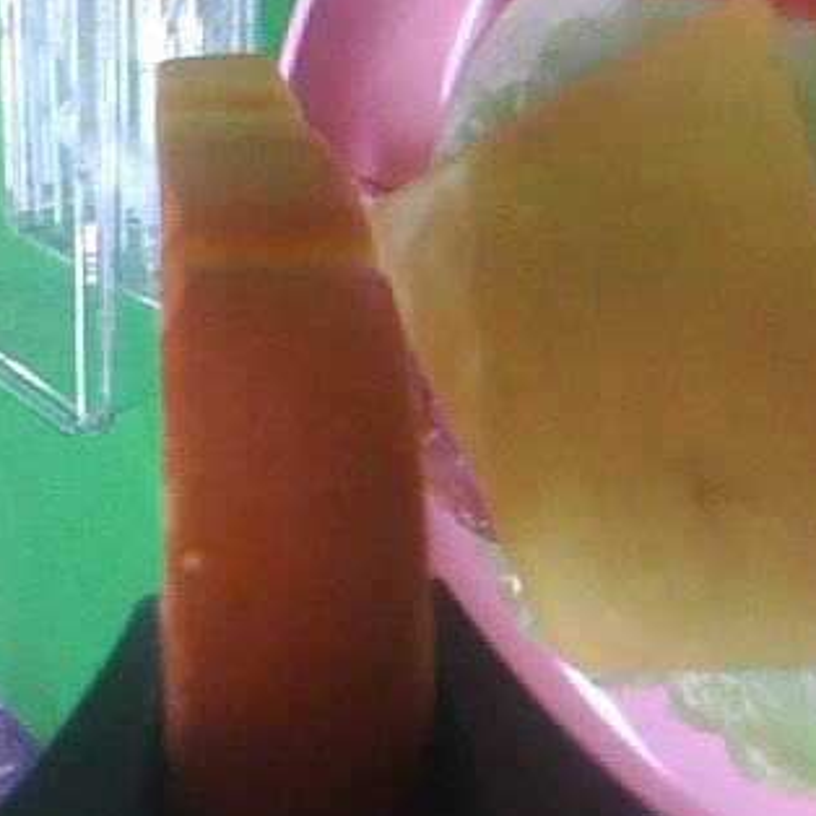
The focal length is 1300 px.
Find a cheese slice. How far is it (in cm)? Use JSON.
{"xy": [640, 326], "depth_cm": 16.0}
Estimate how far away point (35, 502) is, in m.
0.44
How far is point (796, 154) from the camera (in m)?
0.15
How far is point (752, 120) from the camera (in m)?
0.16
